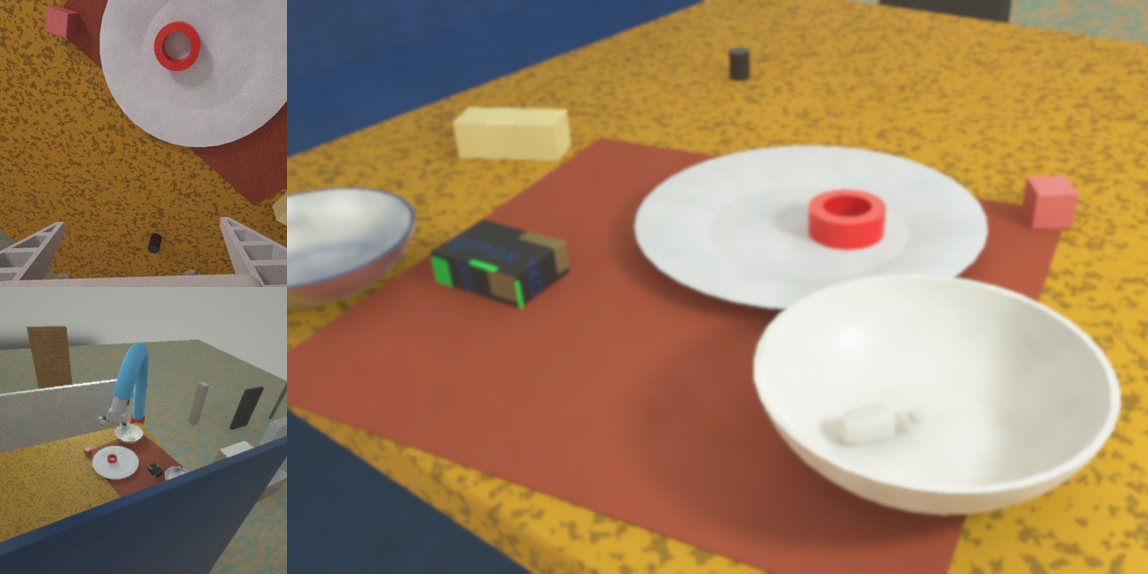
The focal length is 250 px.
| distance camera to the cap at (154,243) | 0.437 m |
| the spot at pixel (57,205) z distance from camera | 0.477 m |
| the plate at (223,74) z-depth | 0.290 m |
| nearest to cam (the spot at pixel (266,34)|the spot at pixel (256,179)) | the spot at pixel (266,34) |
| the cube at (61,21) depth (from camera) | 0.283 m |
| further back: the spot at pixel (76,205) or the spot at pixel (83,143) | the spot at pixel (76,205) |
